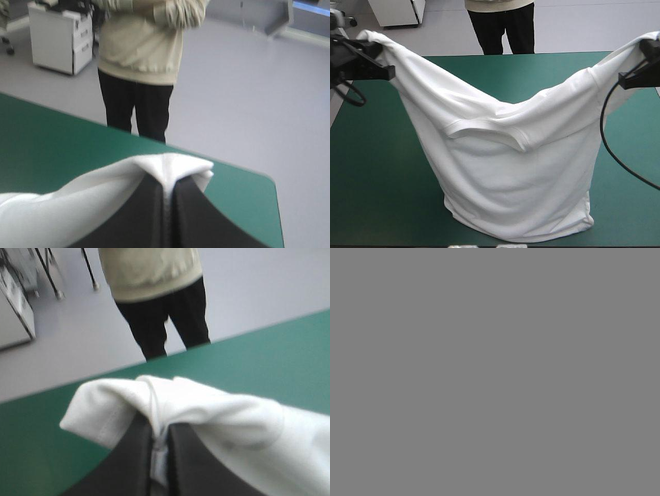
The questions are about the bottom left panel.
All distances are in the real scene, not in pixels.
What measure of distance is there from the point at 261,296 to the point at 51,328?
1773mm

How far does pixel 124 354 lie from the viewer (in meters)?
2.006

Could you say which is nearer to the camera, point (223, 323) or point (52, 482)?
point (52, 482)

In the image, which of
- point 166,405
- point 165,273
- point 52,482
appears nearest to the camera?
point 166,405

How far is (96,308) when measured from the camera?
2.464 m

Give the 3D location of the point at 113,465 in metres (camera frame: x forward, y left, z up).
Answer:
(0.076, 0.014, -0.025)

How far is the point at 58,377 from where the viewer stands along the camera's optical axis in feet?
6.314

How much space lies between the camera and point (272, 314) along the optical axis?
2.086m

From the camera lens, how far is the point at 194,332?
1250mm

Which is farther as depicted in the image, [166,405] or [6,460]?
[6,460]

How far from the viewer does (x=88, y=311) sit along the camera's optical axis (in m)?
2.451

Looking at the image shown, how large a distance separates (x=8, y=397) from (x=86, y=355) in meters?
0.581

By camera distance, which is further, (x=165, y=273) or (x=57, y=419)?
(x=165, y=273)

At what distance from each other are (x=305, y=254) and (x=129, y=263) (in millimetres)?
2418

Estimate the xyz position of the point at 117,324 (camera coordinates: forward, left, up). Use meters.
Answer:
(2.273, 0.400, 0.399)

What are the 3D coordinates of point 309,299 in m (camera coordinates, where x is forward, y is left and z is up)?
(2.161, -1.123, 0.565)

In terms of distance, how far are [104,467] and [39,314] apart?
8.955 feet

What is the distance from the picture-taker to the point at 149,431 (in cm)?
9.6

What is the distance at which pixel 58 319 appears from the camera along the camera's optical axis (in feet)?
7.921

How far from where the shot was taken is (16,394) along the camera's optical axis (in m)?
1.849

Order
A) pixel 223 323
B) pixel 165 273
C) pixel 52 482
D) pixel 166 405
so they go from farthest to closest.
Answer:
pixel 223 323
pixel 165 273
pixel 52 482
pixel 166 405

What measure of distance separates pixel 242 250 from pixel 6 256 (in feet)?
7.474
